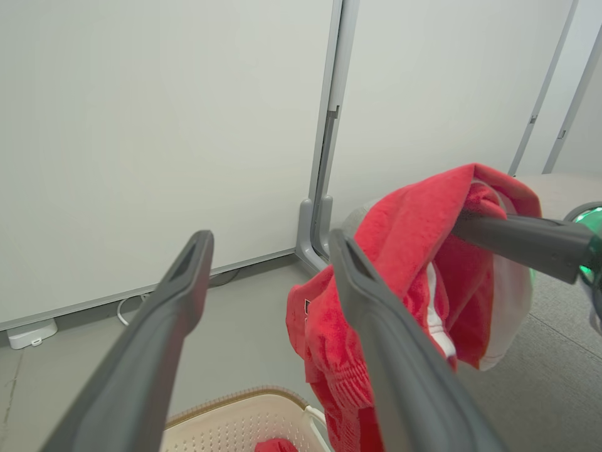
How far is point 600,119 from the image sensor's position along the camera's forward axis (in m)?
1.15

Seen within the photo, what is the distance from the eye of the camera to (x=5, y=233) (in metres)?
0.53

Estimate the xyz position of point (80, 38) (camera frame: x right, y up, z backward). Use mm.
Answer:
(-371, 317, -469)

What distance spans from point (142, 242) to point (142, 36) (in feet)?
1.41

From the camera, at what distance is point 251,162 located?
757 millimetres

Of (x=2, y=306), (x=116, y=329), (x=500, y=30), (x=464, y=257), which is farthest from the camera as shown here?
(x=500, y=30)

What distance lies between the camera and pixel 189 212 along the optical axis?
723 mm

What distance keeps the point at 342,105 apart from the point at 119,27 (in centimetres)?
54.2

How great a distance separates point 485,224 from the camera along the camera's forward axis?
16.1cm

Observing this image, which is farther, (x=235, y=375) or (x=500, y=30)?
(x=500, y=30)

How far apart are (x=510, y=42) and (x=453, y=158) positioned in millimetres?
422

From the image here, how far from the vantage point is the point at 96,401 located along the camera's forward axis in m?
0.05

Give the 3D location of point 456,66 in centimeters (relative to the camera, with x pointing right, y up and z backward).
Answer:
(49.1, 50.4, -97.1)

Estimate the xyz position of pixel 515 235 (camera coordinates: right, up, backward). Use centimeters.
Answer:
(10.3, -0.4, -15.2)

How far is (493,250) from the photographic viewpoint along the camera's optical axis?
15.9cm

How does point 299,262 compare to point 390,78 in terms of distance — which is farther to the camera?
point 299,262

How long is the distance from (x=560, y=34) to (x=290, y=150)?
3.999 feet

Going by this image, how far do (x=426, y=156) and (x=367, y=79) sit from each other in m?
0.41

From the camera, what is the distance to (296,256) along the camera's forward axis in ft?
3.52

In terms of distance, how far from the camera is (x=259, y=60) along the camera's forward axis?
65.5 cm

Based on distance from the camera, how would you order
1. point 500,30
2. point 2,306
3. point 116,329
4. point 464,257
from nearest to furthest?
point 464,257 → point 2,306 → point 116,329 → point 500,30

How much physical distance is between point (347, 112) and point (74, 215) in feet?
2.32

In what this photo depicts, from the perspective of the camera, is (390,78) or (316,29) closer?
(316,29)
